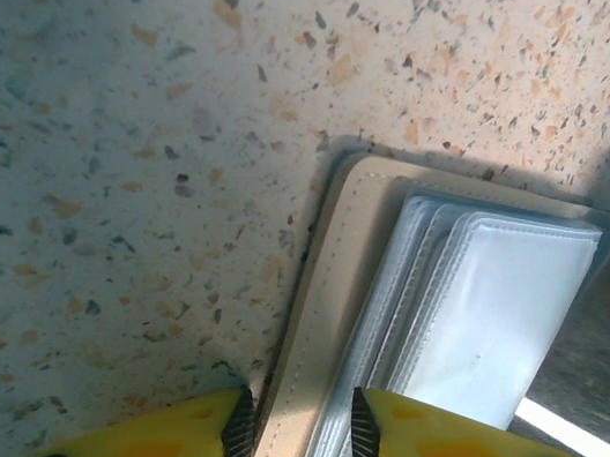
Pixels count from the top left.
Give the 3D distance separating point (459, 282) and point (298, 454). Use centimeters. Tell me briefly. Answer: About 5.3 centimetres apart.
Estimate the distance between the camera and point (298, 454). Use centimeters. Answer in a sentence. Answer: Its depth is about 10.0 centimetres.
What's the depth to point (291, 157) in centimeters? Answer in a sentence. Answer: It's roughly 7.4 centimetres from the lens.
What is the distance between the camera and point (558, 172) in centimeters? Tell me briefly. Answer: Close to 11.6 centimetres.
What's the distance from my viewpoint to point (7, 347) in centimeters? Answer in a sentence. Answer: That's 6.2 centimetres.
